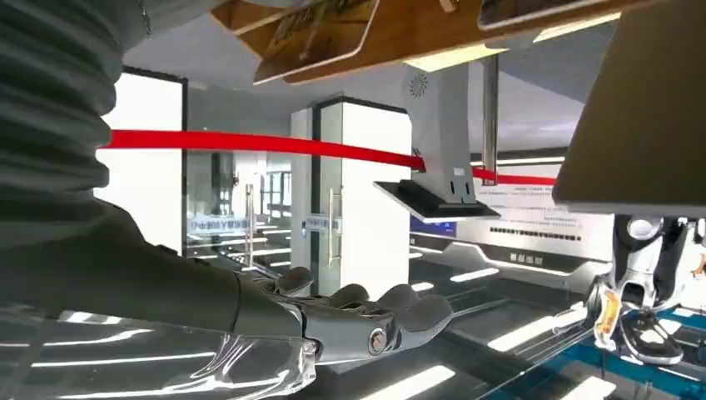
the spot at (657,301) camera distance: 1.51 m
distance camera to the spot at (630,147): 0.12 m
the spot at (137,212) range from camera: 2.87 m
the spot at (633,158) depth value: 0.12 m
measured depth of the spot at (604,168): 0.12 m
